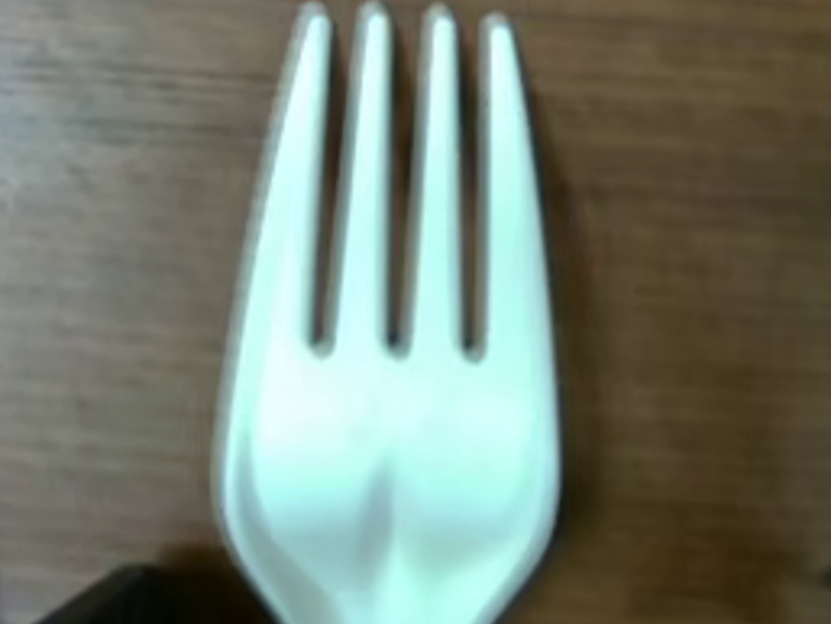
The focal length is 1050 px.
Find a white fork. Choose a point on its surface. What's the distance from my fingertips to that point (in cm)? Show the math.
Where the fingertips would meet: at (523, 616), depth ≈ 9.5 cm
White fork: at (389, 441), depth ≈ 9.7 cm
Forward = object depth - fingertip depth = 9.7 - 9.5 = 0.2 cm
Right of the fingertips ≈ -1.2 cm
Down from the fingertips ≈ -1.6 cm
Total distance = √(forward² + right² + down²) = √(0.2² + (-1.2)² + (-1.6)²) = 2.0 cm
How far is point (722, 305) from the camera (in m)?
0.107
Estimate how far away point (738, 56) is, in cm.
10.7
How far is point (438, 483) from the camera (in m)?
0.098
